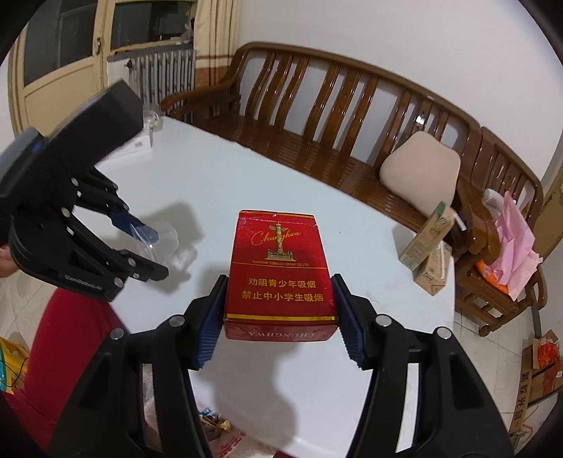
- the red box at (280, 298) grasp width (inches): 2.1
